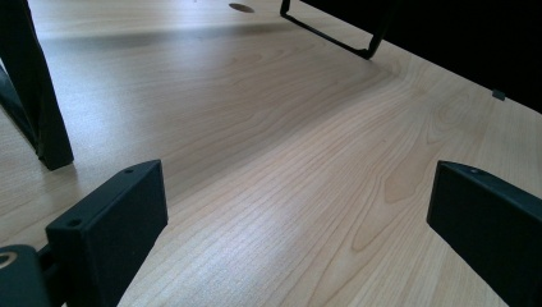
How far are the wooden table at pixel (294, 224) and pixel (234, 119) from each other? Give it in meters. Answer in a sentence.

distance from the wooden table at pixel (294, 224) to pixel (234, 119) is roughly 0.124 meters

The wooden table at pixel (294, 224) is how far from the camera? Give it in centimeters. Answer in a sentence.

The depth of the wooden table at pixel (294, 224) is 19.2 centimeters.

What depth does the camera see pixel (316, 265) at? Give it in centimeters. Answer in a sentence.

Along the camera's viewing axis, pixel (316, 265) is 17.2 centimeters out.

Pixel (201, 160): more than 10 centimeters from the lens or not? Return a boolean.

True

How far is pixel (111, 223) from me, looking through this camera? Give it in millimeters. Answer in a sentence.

Pixel (111, 223) lies at roughly 67 millimeters from the camera.

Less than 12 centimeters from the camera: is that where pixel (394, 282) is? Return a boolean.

False

